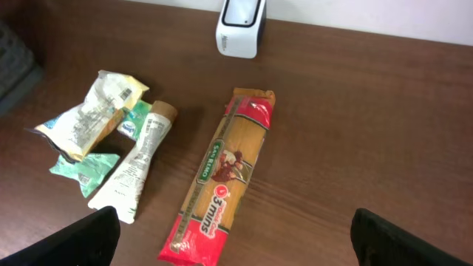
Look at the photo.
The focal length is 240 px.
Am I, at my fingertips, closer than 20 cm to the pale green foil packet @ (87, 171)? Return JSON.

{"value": false}

